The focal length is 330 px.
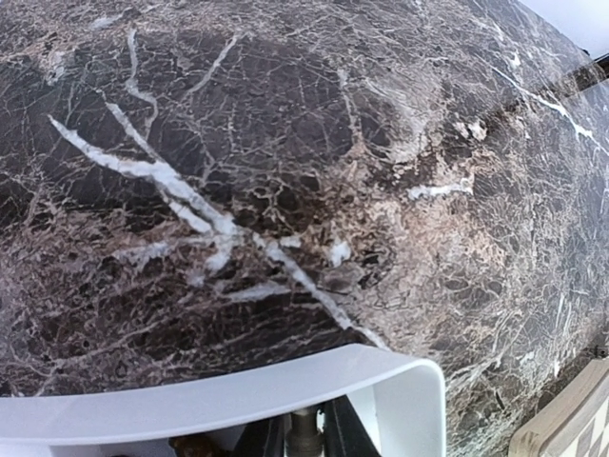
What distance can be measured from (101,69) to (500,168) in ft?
0.638

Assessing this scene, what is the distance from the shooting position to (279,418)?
2.75 inches

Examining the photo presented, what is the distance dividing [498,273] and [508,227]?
0.090 ft

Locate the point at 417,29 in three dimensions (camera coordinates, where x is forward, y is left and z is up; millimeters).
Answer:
(150, -67, 112)

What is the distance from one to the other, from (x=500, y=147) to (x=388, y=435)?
15.9cm

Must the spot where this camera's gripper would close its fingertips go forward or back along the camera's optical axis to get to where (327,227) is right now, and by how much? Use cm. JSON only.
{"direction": "forward", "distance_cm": 2.2}

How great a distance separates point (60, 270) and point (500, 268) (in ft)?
0.616

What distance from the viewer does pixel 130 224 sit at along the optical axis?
93mm

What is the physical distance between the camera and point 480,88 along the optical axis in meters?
0.160

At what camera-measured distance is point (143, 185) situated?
9.6 centimetres

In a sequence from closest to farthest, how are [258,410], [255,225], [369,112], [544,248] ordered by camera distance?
[258,410]
[255,225]
[369,112]
[544,248]

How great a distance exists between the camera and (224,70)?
0.110m

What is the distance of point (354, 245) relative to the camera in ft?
0.384

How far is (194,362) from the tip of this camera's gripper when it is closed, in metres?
0.037

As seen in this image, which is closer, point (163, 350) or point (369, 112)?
point (163, 350)

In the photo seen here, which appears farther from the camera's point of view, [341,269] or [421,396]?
[341,269]

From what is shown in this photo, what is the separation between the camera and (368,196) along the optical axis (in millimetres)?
122

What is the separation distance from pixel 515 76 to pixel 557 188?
3.35 inches

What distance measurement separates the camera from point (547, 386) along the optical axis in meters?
0.151

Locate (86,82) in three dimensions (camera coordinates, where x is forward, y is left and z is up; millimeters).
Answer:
(93, 76, 53)

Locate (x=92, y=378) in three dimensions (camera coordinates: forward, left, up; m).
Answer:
(0.082, 0.064, -0.047)

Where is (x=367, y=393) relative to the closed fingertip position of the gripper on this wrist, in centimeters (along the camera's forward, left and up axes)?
(1.5, -2.4, -0.6)

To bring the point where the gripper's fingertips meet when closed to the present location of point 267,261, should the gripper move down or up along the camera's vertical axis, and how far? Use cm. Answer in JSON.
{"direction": "up", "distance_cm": 4.4}

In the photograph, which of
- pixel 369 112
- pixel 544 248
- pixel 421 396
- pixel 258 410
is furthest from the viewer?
pixel 544 248

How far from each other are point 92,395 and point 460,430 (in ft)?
0.510

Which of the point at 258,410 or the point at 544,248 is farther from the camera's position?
the point at 544,248

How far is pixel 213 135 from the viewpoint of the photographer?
0.106m
